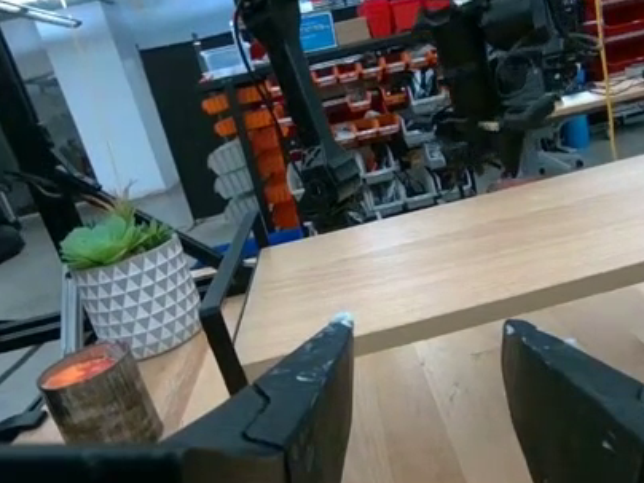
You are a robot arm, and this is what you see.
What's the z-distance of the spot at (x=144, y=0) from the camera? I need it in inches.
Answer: 171.2 in.
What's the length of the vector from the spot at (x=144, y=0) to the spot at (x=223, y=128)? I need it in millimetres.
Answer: Best guess: 2353 mm.
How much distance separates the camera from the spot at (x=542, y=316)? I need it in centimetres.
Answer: That's 50.3 cm.
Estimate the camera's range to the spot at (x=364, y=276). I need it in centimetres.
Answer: Roughly 33.2 cm from the viewpoint.
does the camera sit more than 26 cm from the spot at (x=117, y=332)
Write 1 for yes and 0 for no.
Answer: 1
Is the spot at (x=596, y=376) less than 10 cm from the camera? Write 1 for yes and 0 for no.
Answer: 1
